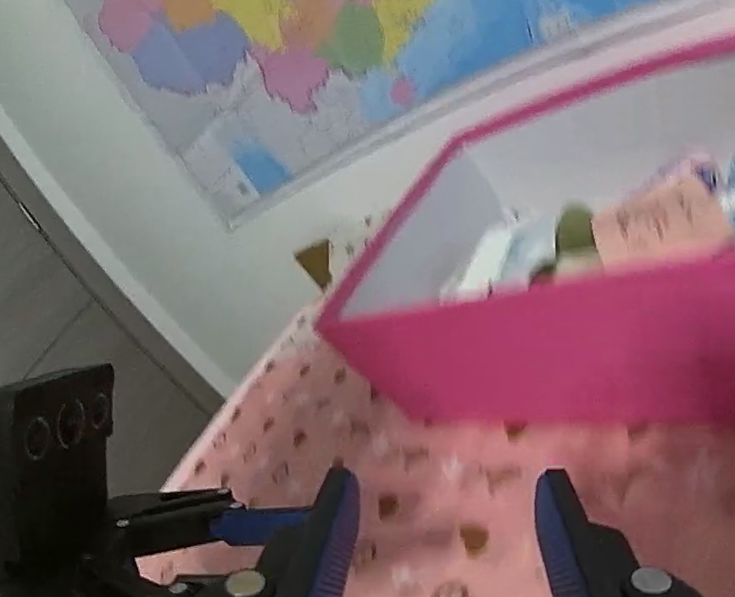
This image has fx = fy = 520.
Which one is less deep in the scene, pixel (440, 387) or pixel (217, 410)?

pixel (440, 387)

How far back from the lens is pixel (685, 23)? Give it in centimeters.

29.9

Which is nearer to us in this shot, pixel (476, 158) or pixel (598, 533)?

pixel (598, 533)

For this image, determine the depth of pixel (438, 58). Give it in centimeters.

45.7

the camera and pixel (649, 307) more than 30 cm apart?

no

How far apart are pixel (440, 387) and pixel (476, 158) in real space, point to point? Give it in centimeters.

24.5

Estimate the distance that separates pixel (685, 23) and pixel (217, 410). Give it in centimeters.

160.6

